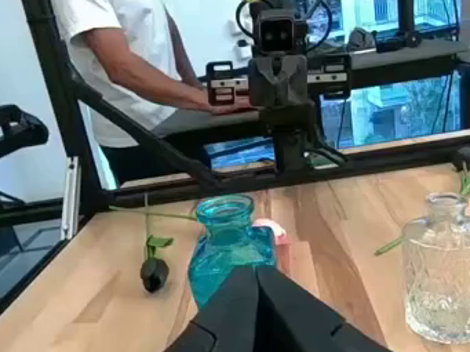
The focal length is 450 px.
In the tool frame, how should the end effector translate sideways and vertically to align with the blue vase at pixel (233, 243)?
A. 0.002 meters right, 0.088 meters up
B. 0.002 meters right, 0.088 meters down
B
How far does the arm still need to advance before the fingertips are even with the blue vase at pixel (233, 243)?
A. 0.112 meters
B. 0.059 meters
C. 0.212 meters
C
